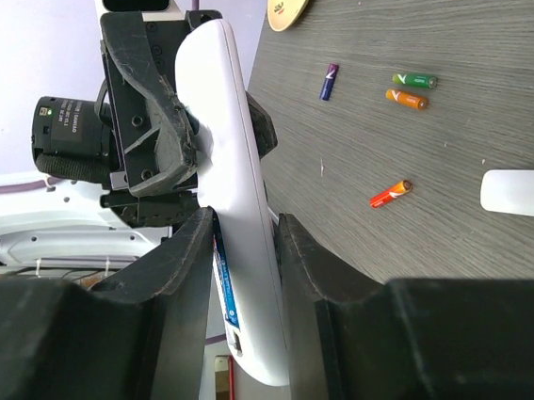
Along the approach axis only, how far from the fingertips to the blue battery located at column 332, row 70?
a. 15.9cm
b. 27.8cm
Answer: b.
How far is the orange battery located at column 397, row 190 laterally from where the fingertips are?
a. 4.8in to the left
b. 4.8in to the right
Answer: b.
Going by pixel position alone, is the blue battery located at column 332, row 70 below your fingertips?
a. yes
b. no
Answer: b.
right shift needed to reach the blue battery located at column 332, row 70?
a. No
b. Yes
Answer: b.
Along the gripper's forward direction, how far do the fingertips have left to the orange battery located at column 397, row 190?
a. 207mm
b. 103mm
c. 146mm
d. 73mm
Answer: b.
